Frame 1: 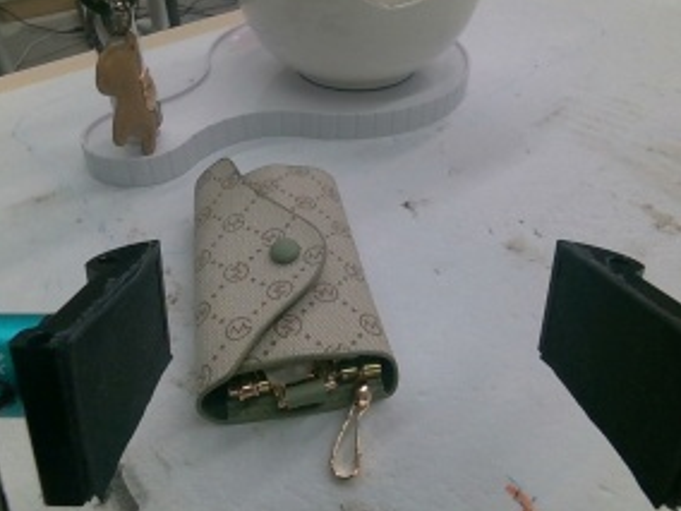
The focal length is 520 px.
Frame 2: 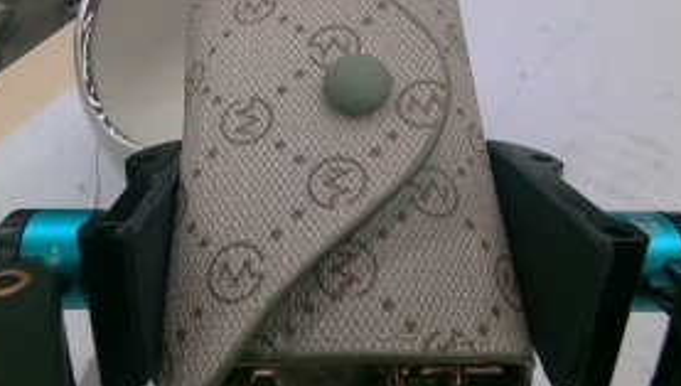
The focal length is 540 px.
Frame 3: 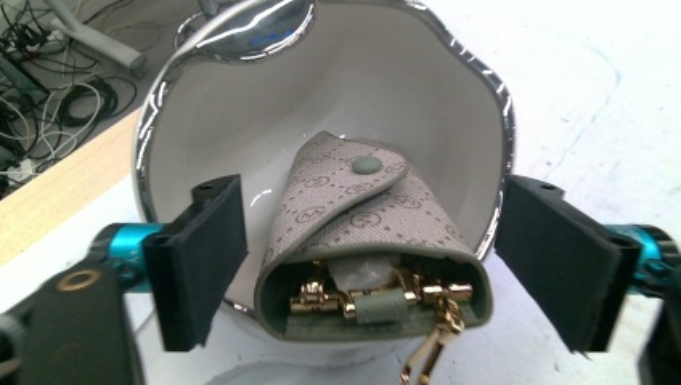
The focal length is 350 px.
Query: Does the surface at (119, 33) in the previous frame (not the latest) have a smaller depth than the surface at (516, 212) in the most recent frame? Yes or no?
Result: No
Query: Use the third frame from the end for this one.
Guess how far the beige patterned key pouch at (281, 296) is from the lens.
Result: Approximately 16 centimetres
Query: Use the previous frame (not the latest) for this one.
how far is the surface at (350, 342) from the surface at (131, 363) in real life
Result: Approximately 3 centimetres
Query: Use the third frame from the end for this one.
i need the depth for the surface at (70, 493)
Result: Approximately 7 centimetres
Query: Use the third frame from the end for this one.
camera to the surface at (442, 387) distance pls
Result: Approximately 18 centimetres
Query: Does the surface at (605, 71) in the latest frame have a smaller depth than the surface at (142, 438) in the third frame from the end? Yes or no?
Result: No
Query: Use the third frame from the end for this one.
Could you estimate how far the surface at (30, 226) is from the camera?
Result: Approximately 23 centimetres
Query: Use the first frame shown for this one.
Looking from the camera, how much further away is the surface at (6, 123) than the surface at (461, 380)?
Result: Approximately 11 centimetres
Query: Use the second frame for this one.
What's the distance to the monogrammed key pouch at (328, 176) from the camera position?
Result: Approximately 8 centimetres
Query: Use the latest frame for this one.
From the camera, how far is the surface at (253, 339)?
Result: Approximately 16 centimetres
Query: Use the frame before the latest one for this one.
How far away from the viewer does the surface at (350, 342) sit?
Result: Approximately 7 centimetres
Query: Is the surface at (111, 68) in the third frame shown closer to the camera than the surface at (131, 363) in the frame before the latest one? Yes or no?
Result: No
